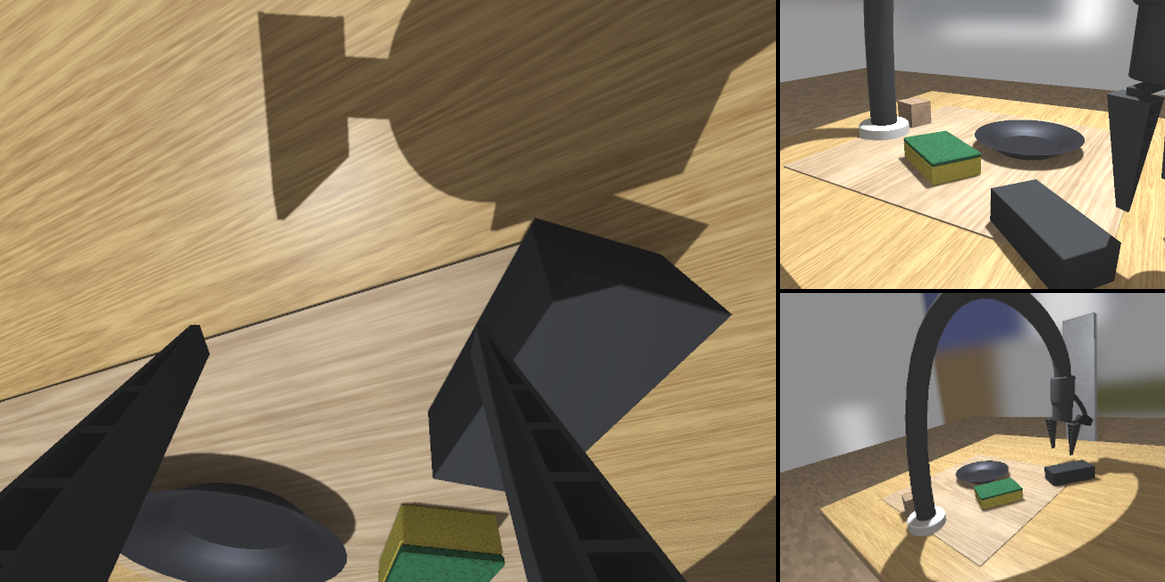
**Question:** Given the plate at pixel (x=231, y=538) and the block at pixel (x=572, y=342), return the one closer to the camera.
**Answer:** The block

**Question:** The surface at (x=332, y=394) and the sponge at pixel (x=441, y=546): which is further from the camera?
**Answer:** The sponge at pixel (x=441, y=546)

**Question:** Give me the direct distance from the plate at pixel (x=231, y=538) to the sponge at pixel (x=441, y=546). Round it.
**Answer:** 18 cm

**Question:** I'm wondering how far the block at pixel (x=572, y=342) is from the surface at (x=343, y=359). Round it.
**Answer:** 11 cm

